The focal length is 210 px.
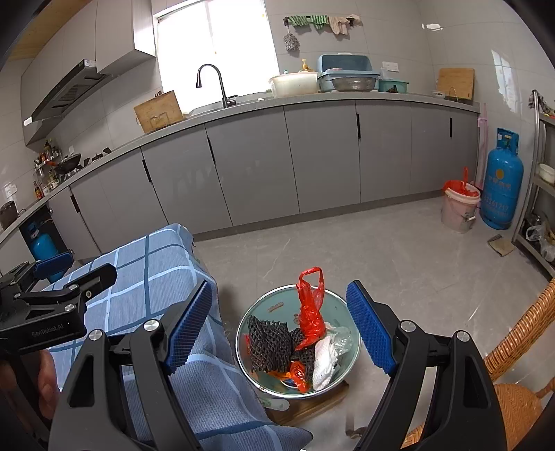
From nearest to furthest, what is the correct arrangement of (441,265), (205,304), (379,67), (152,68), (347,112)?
(205,304)
(441,265)
(347,112)
(152,68)
(379,67)

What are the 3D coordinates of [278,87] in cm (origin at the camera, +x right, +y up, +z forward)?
(0.1, 74.6, 96.6)

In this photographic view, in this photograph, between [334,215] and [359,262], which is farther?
[334,215]

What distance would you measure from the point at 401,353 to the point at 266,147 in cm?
114.5

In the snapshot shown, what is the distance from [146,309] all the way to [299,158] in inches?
41.38

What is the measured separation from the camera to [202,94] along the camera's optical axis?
136.4 centimetres

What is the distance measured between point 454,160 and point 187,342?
1.863m

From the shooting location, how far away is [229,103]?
51.91 inches

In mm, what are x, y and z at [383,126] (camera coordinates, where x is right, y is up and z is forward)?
(622, 599, 1056)

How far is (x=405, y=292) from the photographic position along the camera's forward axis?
783mm

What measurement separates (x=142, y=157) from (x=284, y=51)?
1.277m

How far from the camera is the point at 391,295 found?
79.6 cm

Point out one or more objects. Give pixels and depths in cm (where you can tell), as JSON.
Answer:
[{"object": "blue gas cylinder", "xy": [501, 180]}, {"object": "wicker chair", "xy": [520, 347]}, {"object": "light green bowl", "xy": [264, 312], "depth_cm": 41.1}, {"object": "red plastic bag", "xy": [309, 312], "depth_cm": 36.4}]

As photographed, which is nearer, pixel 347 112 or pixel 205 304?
pixel 205 304

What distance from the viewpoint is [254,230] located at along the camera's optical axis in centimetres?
138.4

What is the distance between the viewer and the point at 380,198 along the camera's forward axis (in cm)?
131.4

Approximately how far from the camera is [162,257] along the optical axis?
1.390ft

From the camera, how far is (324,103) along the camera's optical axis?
3.222 feet
